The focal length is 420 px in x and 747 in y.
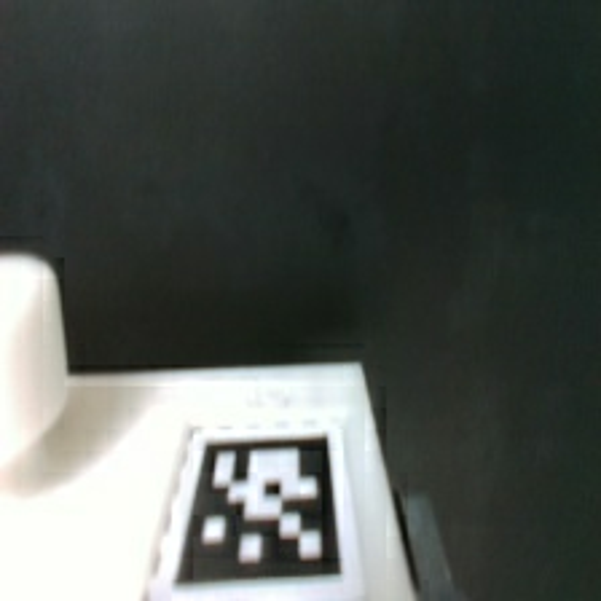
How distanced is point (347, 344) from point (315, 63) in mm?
39

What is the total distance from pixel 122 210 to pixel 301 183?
0.041 meters

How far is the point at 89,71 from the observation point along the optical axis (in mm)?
92

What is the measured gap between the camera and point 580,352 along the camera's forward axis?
4.46 inches

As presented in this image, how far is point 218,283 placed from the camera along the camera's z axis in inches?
4.01

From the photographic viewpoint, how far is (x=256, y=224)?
10.0 cm

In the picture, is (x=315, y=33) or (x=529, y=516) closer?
(x=315, y=33)

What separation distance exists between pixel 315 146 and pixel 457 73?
0.113 ft

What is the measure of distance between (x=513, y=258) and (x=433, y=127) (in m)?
0.029

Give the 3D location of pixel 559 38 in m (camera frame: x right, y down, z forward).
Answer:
(0.060, -0.034, 0.100)

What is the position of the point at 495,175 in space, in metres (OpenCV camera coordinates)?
(0.046, -0.016, 0.104)

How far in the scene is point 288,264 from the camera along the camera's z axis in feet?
0.337

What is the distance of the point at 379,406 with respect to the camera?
0.362 ft

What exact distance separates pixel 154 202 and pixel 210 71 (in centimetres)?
2.1

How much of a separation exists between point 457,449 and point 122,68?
98 millimetres

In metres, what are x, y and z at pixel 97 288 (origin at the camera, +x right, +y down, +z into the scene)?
(-0.048, -0.001, 0.099)

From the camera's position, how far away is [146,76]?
93mm

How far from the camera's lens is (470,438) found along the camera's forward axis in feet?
0.375

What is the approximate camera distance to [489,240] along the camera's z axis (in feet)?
0.349

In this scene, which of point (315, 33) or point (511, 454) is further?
point (511, 454)

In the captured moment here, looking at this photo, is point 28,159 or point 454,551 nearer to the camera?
point 28,159
